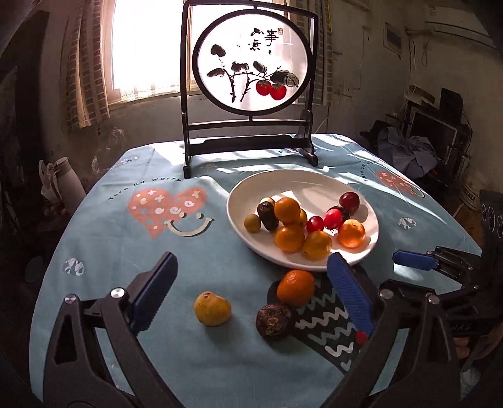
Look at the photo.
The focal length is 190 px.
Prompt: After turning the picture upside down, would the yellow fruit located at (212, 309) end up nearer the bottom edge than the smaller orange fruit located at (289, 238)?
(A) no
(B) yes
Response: A

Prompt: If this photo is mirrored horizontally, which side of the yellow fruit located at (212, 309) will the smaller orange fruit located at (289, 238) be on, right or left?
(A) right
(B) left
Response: B

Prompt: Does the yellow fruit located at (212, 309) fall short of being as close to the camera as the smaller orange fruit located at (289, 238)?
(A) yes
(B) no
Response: B

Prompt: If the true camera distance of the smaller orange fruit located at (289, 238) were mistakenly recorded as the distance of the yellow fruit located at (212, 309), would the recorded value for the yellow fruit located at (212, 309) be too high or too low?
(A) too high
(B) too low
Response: A

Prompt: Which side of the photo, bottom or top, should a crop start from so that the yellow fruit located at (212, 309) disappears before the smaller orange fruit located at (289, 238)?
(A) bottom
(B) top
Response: A

